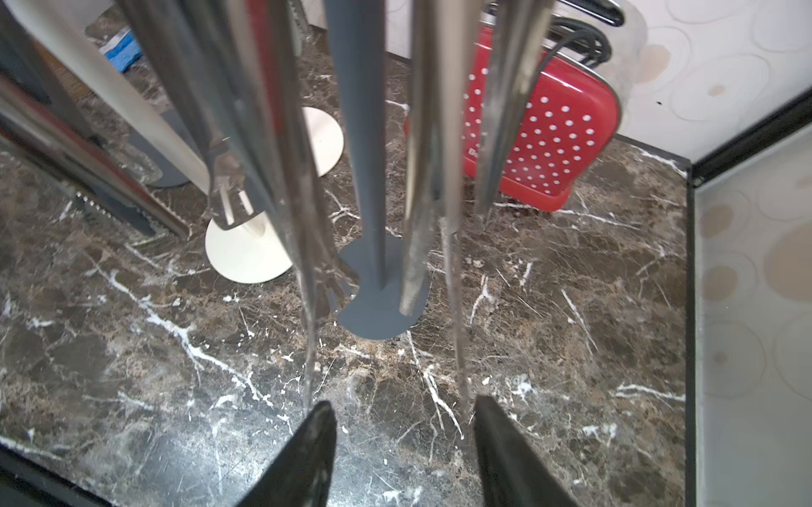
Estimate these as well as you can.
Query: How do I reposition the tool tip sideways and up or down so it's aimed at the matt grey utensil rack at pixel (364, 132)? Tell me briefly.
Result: Adjust 0.018 metres left and 0.077 metres up.
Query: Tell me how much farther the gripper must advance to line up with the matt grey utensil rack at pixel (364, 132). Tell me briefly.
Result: About 0.064 metres, forward only.
